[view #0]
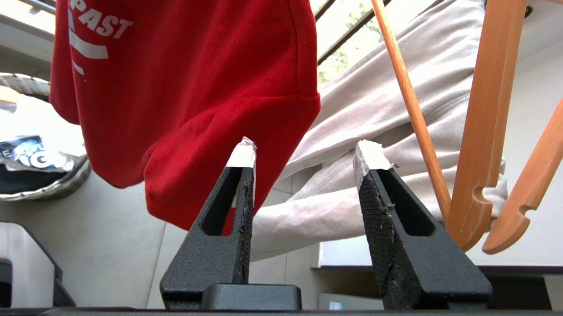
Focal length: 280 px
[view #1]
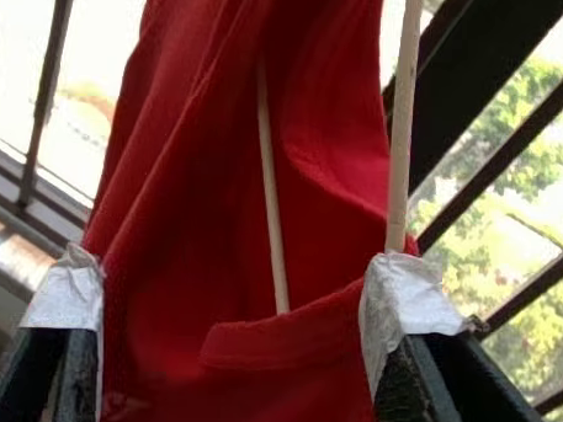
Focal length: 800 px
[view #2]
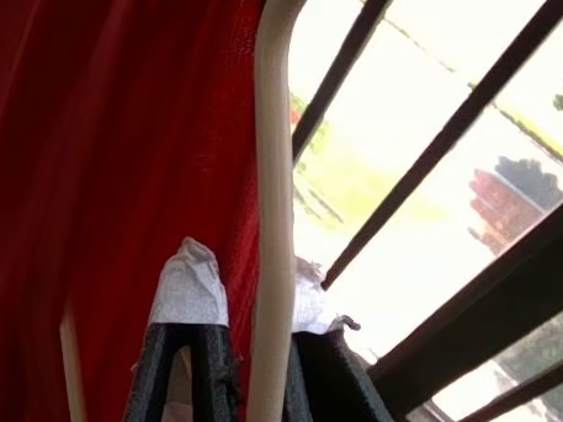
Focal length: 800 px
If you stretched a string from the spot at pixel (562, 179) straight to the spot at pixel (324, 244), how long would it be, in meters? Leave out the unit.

0.322

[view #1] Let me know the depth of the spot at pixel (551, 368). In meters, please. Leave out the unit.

1.000

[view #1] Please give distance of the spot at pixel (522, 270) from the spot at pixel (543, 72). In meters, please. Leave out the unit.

0.238

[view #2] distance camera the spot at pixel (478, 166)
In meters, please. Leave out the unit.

0.827

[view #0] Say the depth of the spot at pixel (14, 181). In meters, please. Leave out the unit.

0.706

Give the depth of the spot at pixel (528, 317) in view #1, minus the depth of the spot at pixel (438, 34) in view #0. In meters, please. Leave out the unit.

0.545

